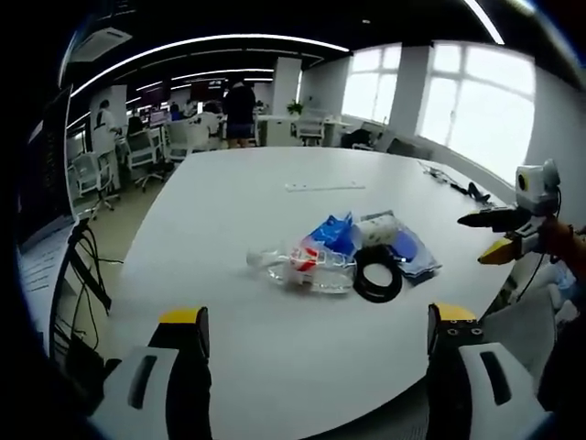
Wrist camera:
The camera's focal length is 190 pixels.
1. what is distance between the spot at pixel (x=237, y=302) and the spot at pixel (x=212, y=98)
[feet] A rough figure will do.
11 ft
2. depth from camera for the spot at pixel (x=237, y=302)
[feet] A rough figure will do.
1 ft
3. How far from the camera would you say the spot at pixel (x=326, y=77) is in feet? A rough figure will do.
14 ft
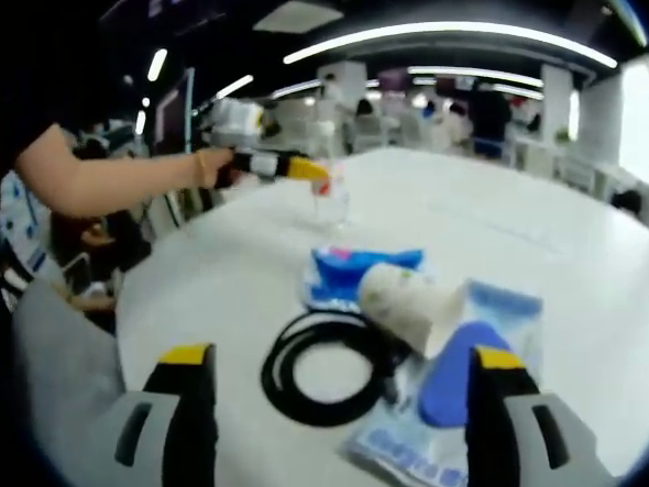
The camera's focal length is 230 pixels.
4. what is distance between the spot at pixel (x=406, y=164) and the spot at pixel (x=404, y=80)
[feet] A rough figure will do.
10 ft
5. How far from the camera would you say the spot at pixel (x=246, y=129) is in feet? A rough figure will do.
1 ft
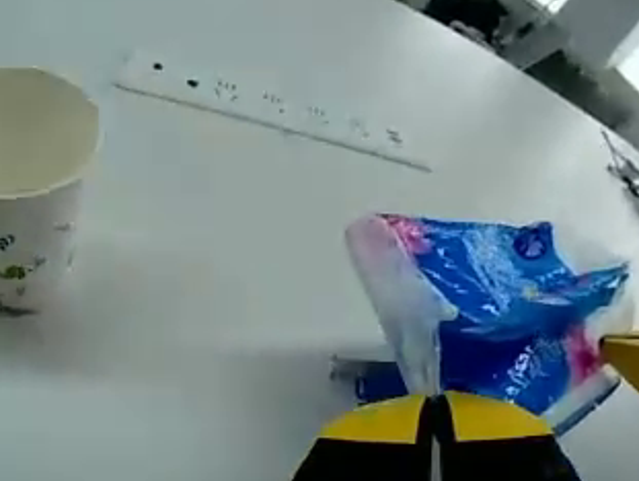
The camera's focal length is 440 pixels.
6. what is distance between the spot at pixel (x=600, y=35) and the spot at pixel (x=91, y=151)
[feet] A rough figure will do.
10 ft
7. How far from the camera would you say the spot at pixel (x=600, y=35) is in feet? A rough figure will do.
7 ft
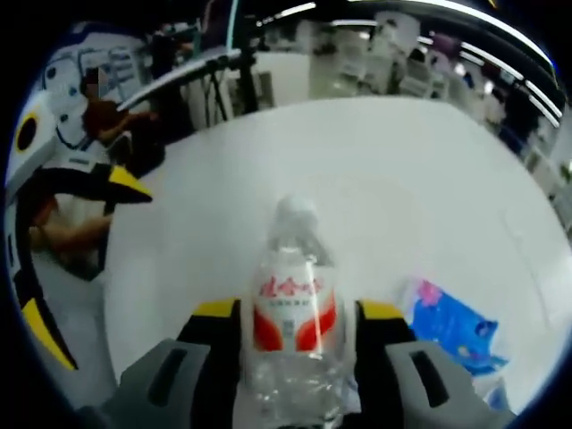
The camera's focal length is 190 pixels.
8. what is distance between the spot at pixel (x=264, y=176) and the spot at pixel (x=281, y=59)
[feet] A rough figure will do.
6 ft
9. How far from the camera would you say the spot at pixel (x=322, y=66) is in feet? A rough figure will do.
9 ft
